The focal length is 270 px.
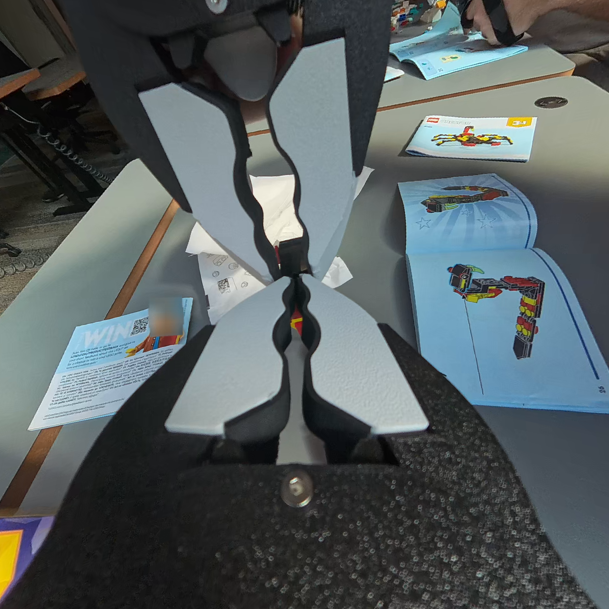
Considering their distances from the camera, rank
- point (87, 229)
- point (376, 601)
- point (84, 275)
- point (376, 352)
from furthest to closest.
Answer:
point (87, 229) > point (84, 275) > point (376, 352) > point (376, 601)

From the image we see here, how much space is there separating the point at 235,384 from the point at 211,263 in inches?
9.12

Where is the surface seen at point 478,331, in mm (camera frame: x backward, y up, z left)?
(-197, -18, -124)

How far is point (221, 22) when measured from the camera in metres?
0.08

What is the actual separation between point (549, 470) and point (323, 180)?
0.20 m

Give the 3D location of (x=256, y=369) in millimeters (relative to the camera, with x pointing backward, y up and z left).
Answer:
(-78, -18, 14)

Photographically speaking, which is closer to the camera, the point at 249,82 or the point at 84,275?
the point at 249,82

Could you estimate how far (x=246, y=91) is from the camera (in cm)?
10.7

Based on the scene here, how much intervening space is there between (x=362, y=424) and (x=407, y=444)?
0.033 ft

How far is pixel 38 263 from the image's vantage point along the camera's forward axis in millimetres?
1711

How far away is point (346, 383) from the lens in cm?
7.5

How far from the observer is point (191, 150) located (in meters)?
0.10

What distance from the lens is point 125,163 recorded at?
2396mm

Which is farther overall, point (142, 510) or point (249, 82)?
point (249, 82)

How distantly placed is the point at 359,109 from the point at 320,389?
90 millimetres

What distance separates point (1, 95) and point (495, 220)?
2052mm

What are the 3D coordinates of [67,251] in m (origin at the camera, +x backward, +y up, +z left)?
(-0.378, 0.076, 0.337)

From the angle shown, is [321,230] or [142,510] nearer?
[142,510]

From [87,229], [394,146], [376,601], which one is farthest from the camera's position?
[87,229]

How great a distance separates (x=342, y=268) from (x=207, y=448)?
0.21m

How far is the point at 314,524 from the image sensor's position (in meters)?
0.05

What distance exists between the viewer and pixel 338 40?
0.08 meters

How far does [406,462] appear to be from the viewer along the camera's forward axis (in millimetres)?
58
